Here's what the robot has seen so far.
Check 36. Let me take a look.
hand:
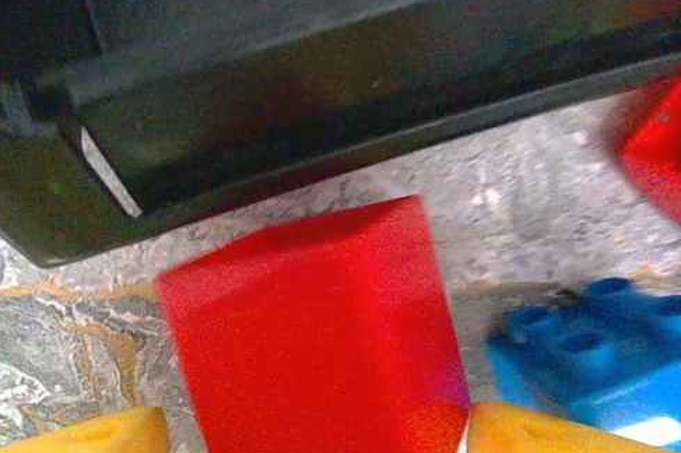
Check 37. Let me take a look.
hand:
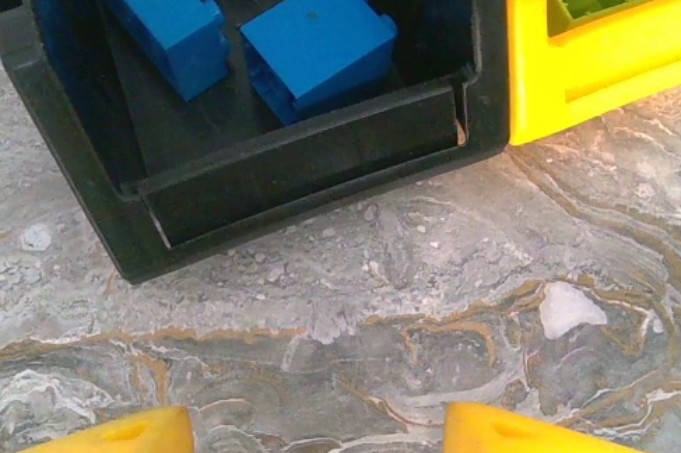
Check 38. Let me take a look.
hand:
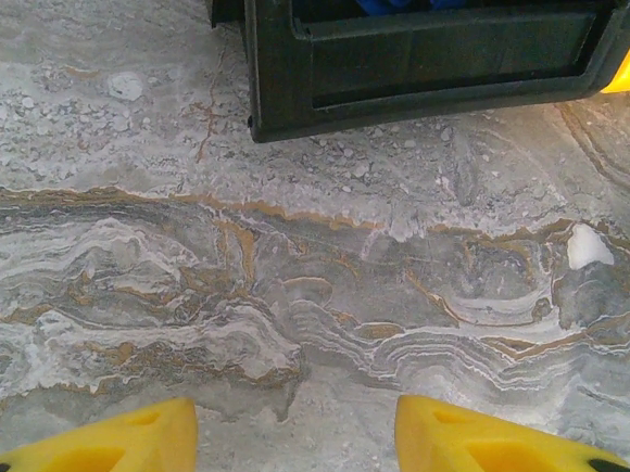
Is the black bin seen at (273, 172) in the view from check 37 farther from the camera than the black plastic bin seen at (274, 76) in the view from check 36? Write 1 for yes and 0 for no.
1

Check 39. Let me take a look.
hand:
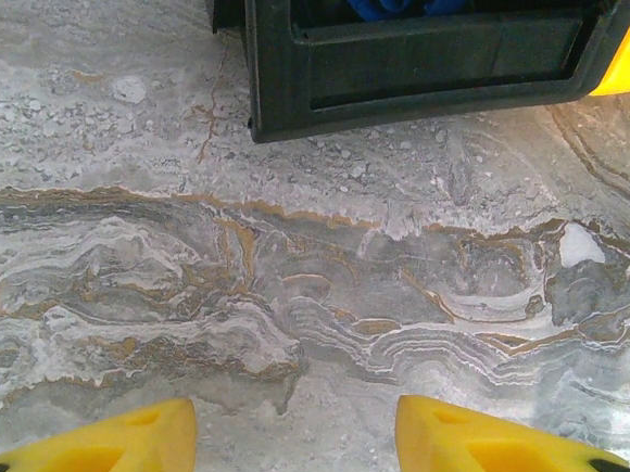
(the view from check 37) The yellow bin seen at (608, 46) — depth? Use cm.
15.8

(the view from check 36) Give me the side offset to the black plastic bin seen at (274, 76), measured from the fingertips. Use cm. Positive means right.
-0.5

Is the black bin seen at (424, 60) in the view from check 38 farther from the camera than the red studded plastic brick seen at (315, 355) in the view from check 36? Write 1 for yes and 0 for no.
1

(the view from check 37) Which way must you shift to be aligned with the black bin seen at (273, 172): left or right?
left

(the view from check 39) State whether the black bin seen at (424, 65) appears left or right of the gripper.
right

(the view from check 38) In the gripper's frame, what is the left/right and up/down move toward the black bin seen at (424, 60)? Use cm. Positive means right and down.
3.5, -7.1

